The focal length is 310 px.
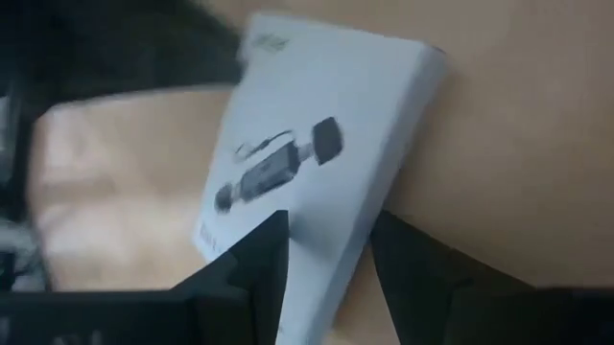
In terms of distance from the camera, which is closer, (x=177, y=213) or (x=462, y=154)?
(x=462, y=154)

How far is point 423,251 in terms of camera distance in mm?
72

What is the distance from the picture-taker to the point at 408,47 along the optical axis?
8.9 cm

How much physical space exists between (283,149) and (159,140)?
0.14m

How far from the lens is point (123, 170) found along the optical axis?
0.27 meters

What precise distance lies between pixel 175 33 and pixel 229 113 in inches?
1.56

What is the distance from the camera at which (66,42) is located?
112 mm

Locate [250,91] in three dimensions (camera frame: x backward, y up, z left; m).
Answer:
(-0.135, 0.036, 0.024)

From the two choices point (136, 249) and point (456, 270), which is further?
point (136, 249)

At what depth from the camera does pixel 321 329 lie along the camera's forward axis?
11.6 cm

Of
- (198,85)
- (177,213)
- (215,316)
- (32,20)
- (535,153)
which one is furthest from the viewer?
(177,213)

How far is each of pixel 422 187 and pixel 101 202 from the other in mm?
325

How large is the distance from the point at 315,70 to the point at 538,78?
66 mm

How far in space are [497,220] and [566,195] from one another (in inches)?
0.68

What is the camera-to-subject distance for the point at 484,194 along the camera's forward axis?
9.1cm

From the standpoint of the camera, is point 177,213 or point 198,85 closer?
point 198,85

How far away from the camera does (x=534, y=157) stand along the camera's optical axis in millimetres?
83

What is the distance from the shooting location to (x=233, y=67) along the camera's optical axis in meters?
0.15

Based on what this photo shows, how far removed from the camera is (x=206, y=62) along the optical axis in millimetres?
142

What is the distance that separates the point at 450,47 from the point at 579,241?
0.06 m

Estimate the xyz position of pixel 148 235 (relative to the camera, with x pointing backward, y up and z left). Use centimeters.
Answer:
(-24.2, -4.8, 12.3)

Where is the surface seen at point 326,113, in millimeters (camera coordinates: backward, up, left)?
(-108, 21, -7)

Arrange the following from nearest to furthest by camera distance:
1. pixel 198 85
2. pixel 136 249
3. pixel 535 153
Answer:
1. pixel 535 153
2. pixel 198 85
3. pixel 136 249
